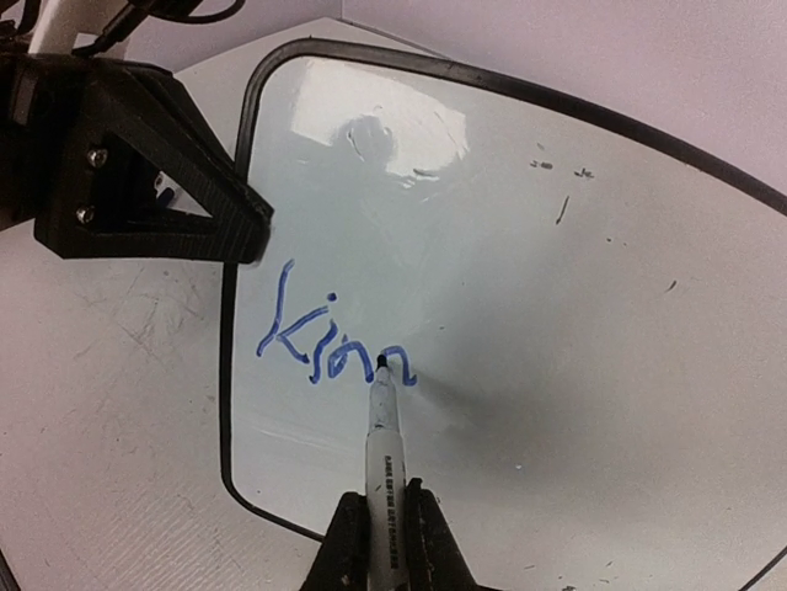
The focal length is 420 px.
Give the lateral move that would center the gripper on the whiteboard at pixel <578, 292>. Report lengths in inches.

Right by 2.1 in

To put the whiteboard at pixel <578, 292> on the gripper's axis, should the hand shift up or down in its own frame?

Up

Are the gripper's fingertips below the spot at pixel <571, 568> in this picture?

No

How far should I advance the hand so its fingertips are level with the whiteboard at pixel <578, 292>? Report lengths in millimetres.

41 mm

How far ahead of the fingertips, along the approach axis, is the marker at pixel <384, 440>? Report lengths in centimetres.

1.3 cm

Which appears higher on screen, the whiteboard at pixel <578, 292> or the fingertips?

The whiteboard at pixel <578, 292>

